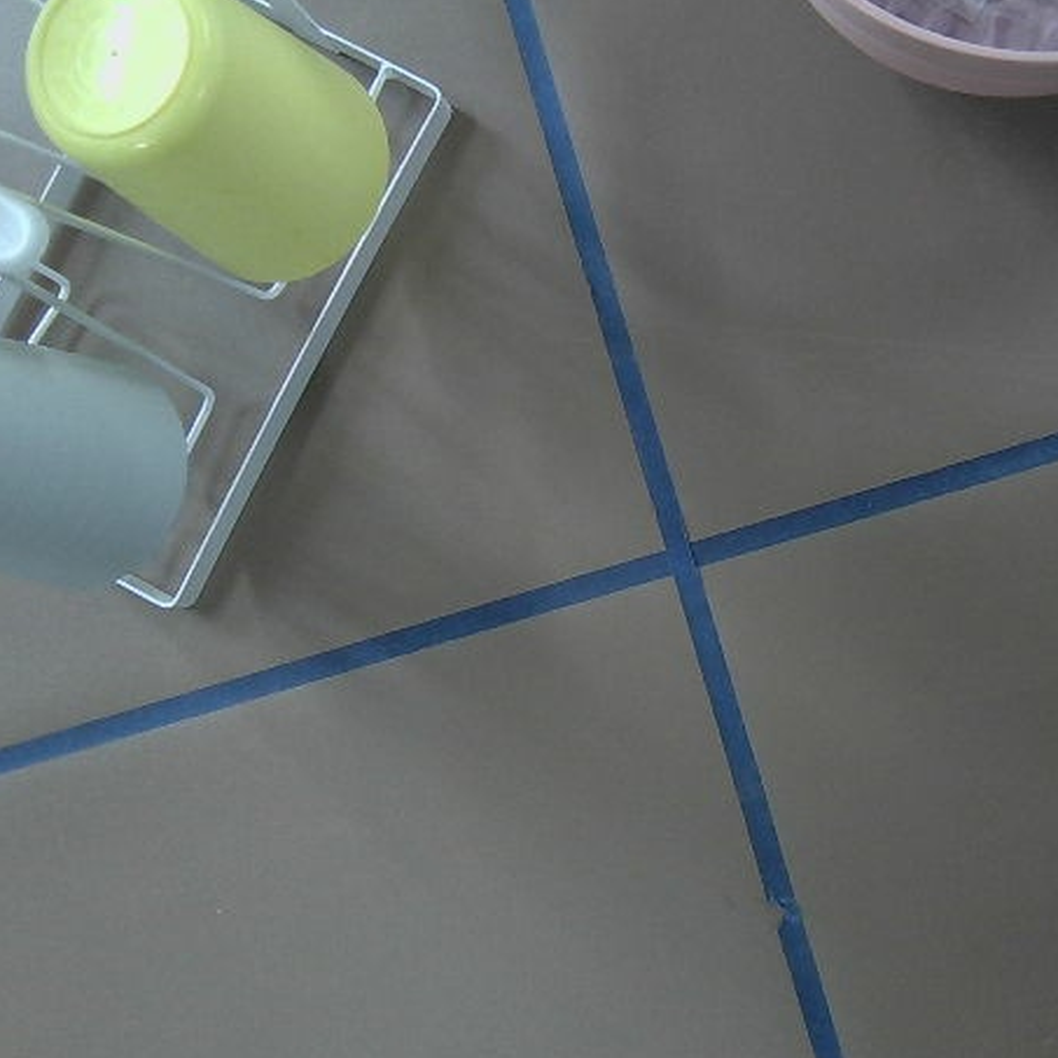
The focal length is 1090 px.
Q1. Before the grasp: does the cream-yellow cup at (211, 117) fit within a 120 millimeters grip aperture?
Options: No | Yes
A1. Yes

